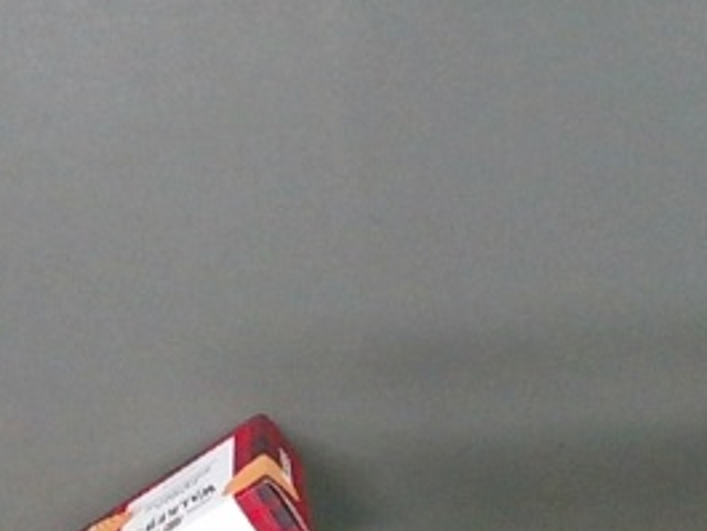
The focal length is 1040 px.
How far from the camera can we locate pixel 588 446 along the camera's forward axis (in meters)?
0.585

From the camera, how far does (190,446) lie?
1.854 ft

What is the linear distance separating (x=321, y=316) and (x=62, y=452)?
161mm

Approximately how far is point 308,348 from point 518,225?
12.9cm

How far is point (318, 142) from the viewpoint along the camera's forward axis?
0.543 m

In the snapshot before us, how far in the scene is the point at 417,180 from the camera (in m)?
0.552

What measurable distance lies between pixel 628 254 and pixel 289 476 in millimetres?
214

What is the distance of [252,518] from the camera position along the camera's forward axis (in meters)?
0.460

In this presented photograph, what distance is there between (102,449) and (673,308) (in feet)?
1.043

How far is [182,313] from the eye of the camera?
55.0 centimetres

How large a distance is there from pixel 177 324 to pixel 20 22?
0.585ft

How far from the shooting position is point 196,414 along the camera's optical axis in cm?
56.0

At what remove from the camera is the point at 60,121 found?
52.7cm

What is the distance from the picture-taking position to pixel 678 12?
0.553 metres

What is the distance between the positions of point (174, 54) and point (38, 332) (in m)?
0.165

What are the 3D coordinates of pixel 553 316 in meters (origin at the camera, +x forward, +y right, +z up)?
(0.572, 0.105, -0.027)

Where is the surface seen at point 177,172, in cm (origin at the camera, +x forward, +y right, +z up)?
(53.8, -9.3, 4.9)

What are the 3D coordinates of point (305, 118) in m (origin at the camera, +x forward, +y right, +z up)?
(0.541, -0.026, 0.076)
